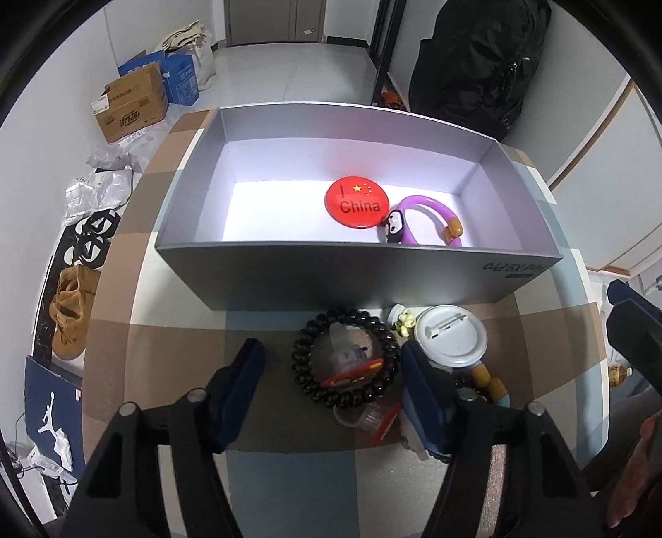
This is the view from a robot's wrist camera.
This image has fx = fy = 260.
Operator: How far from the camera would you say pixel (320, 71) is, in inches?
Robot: 44.0 in.
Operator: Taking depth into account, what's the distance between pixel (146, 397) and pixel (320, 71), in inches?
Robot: 64.8 in.
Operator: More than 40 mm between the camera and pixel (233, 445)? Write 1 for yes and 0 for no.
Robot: 1
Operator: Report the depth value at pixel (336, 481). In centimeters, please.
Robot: 9.6 cm.
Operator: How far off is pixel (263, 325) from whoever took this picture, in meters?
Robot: 0.125 m.
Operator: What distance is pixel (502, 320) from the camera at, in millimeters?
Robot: 140 mm.
